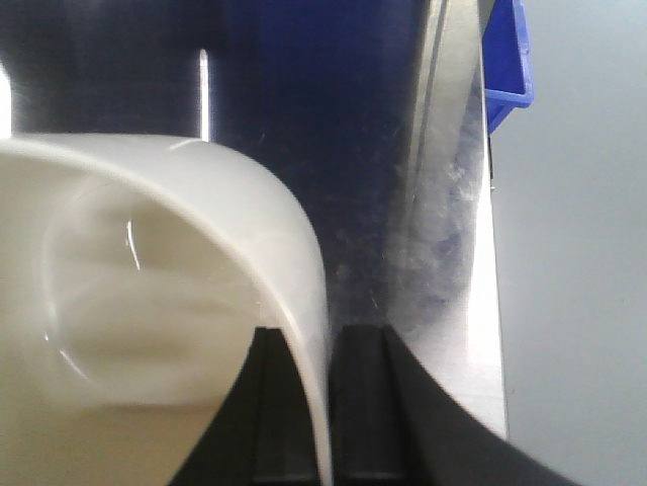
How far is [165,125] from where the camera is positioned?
0.343 metres

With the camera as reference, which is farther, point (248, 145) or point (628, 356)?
point (628, 356)

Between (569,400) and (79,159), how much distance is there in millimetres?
1116

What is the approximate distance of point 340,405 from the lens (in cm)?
8.5

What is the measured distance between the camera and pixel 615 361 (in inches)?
40.65

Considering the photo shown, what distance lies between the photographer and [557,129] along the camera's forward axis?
1.308 metres

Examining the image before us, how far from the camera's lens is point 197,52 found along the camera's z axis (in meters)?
0.375

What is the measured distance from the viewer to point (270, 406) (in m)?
0.082

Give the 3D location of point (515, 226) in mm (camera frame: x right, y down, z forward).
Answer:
(447, -1, 1175)

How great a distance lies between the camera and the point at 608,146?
1.272 meters

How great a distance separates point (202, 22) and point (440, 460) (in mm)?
389

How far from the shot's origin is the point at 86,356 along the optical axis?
0.548 ft

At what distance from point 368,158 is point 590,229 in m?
1.023

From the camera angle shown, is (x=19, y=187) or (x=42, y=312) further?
(x=42, y=312)

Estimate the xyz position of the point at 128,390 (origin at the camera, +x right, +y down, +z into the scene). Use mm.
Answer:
(-64, 54, 167)

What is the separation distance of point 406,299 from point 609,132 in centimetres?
124.9

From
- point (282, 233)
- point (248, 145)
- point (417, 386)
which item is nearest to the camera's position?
point (417, 386)

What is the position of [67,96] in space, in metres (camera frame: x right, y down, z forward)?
(-0.181, -0.092, 0.359)

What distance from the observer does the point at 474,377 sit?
10.59 inches

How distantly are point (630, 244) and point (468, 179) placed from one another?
1.027m

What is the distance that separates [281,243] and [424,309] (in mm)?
197

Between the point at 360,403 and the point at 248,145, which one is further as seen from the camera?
the point at 248,145

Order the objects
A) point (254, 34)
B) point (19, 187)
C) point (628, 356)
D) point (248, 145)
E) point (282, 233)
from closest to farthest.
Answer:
point (282, 233) → point (19, 187) → point (248, 145) → point (254, 34) → point (628, 356)
